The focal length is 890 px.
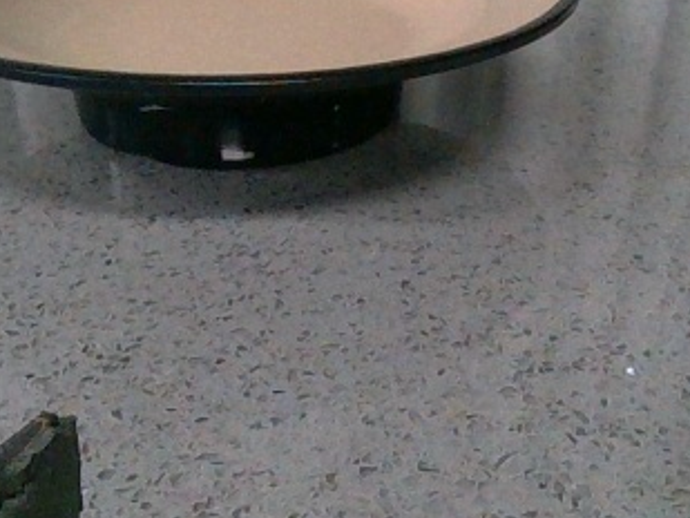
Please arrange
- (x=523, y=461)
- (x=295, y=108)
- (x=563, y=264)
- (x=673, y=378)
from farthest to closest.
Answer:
(x=295, y=108) > (x=563, y=264) > (x=673, y=378) > (x=523, y=461)

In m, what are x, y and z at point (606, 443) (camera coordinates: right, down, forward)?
(0.051, 0.036, 0.172)

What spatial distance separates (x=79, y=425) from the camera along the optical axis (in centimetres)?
17.7

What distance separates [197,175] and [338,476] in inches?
5.22

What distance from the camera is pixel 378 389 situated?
0.611 feet

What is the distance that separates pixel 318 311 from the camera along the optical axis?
0.689 feet

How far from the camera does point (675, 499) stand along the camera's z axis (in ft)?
0.525

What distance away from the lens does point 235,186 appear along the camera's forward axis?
265 mm

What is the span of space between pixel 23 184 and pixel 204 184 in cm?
5.4

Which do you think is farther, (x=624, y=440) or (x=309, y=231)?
(x=309, y=231)

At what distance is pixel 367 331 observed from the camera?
20.3cm

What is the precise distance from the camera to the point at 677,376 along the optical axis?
18.9cm

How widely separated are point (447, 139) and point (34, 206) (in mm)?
131

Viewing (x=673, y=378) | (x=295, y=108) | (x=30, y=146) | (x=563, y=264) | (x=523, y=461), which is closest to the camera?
(x=523, y=461)

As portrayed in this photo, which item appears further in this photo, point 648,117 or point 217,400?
point 648,117

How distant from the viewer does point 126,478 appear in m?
0.165

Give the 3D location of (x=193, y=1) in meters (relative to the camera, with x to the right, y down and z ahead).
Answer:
(-0.060, -0.103, 0.351)

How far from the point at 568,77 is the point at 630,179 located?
88mm

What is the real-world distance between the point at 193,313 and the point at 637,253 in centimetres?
11.5

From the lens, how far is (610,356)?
19.5 centimetres

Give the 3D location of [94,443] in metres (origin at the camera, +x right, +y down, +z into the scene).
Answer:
(-0.049, 0.036, 0.173)

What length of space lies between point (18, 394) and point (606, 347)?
0.127m

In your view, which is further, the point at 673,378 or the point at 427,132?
the point at 427,132
